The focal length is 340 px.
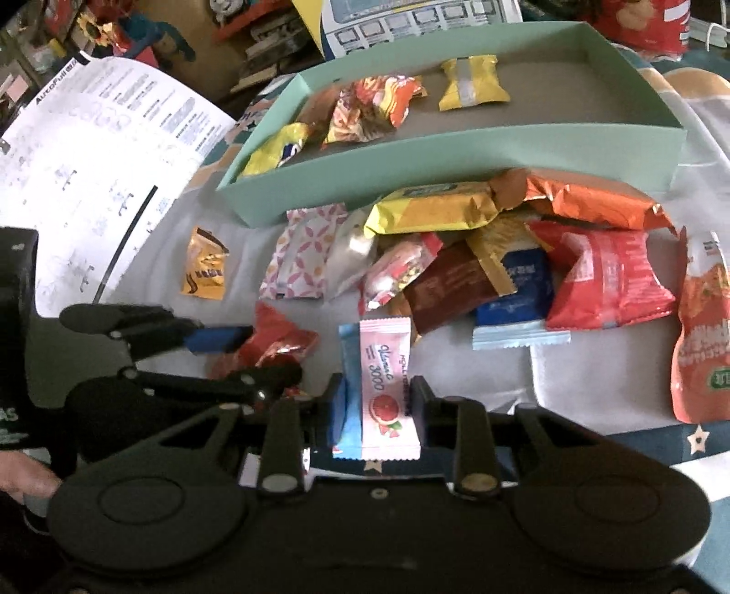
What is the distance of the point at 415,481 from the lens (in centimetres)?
5.7

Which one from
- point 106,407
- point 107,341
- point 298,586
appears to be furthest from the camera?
point 107,341

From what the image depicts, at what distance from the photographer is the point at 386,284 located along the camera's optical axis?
197 mm

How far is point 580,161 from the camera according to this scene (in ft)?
0.60

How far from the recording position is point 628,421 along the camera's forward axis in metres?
0.13

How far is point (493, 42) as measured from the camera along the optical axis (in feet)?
0.97

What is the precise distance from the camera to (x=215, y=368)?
9.21 inches

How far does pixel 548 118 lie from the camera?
0.25 meters

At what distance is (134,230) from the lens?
1.402 feet

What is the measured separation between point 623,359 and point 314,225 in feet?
0.77

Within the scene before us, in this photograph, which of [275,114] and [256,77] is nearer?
[275,114]

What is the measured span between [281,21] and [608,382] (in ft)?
2.90

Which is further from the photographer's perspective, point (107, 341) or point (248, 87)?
point (248, 87)

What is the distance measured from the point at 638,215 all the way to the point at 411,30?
16.61 inches

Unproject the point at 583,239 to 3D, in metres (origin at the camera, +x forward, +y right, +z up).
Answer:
(0.148, 0.104, 0.032)

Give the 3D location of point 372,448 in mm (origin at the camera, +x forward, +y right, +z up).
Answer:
(128, -2, -59)

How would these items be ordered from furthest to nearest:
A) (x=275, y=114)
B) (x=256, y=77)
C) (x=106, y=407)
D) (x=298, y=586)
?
(x=256, y=77)
(x=275, y=114)
(x=106, y=407)
(x=298, y=586)

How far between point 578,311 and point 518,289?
0.04 m

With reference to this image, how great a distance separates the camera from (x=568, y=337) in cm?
16.3

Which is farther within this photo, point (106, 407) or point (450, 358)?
point (450, 358)

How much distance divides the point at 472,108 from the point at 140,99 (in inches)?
22.53

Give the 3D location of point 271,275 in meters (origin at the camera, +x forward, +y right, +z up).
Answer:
(0.262, -0.086, 0.021)

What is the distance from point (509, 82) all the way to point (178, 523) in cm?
40.9
